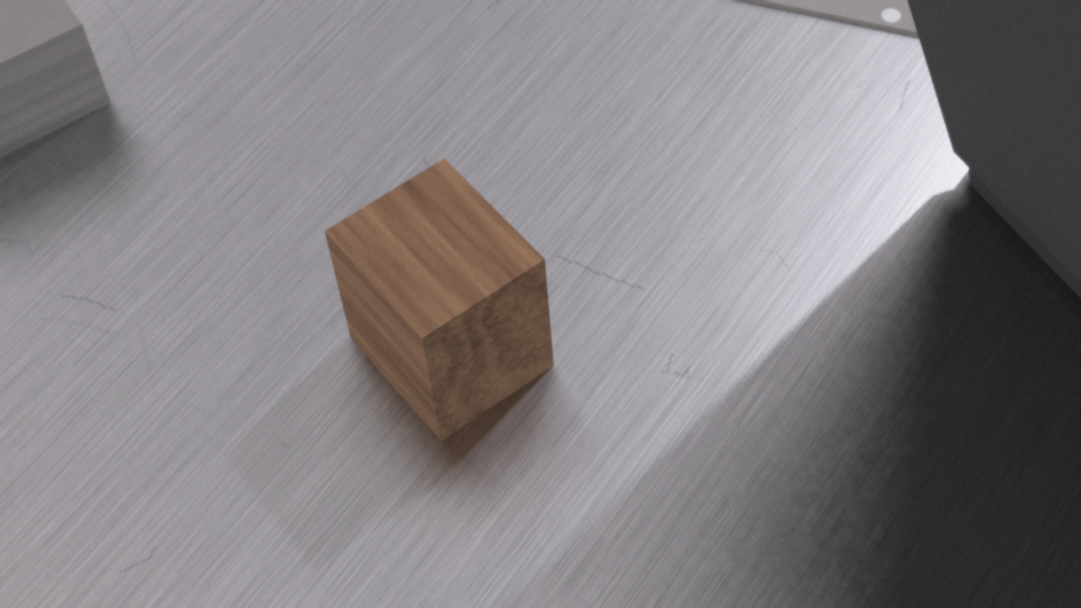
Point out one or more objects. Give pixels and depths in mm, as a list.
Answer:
- block [442,296]: 377 mm

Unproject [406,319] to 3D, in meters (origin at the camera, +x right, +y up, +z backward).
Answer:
(-0.028, -0.003, -0.374)

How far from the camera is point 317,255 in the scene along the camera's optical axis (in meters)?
0.438

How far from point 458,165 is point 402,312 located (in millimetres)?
86

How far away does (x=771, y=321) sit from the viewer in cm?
41.9

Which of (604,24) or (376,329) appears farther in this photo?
(604,24)

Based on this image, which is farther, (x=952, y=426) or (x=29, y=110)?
(x=29, y=110)

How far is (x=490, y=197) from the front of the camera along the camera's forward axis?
44.6 cm

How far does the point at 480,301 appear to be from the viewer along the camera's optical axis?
377 mm

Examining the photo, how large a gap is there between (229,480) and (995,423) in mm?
173

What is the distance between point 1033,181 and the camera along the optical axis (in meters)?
0.386

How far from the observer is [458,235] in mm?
387

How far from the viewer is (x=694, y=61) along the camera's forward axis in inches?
18.49

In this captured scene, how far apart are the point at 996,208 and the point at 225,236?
190 millimetres

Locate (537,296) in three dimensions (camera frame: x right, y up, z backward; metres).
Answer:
(-0.001, 0.002, -0.390)

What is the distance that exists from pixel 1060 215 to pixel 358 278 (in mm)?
153

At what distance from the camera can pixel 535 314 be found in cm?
39.5

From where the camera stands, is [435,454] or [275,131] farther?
[275,131]
